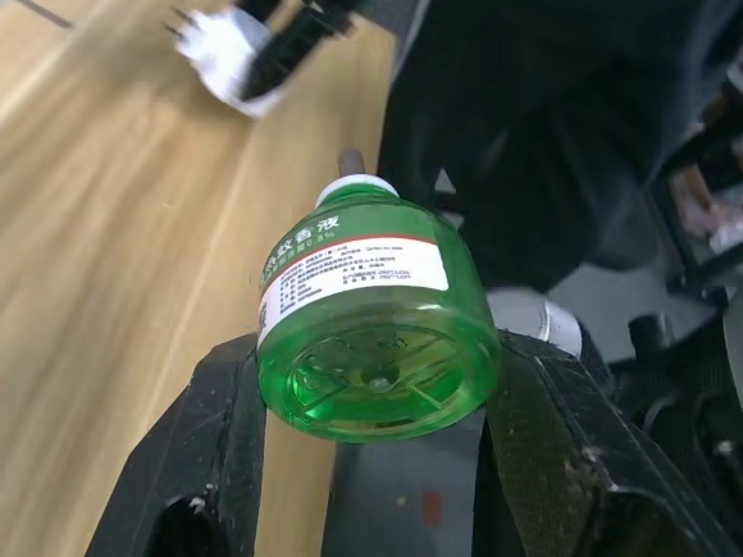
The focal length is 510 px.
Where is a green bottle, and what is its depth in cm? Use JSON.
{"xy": [379, 342], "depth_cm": 8.1}
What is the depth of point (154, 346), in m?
0.279
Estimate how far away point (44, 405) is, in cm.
24.2
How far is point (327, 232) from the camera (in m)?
0.089
